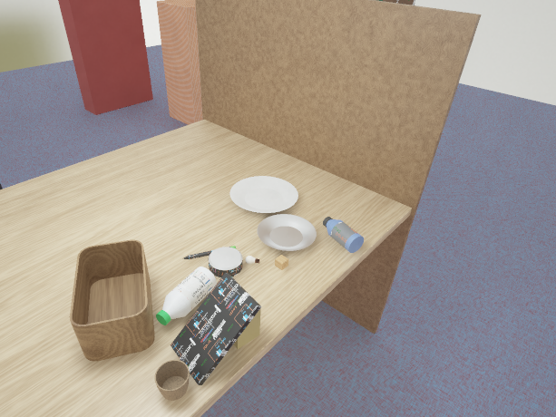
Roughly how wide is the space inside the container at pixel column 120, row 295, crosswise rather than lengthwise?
13.0 centimetres
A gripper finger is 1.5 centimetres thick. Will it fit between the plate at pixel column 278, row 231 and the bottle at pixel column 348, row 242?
Yes
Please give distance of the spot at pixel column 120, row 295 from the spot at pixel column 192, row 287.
18.2 centimetres
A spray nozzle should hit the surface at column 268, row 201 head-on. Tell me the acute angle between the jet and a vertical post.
0°
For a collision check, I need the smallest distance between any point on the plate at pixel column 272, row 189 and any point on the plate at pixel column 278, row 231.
0.9 centimetres
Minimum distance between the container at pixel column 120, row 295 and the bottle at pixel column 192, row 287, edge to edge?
0.8 centimetres
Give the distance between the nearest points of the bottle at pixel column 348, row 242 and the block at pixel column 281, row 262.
15.9 centimetres
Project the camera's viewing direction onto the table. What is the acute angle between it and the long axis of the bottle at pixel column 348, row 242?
37°
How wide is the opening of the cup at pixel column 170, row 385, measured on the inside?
5.6 centimetres
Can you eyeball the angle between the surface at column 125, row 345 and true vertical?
0°
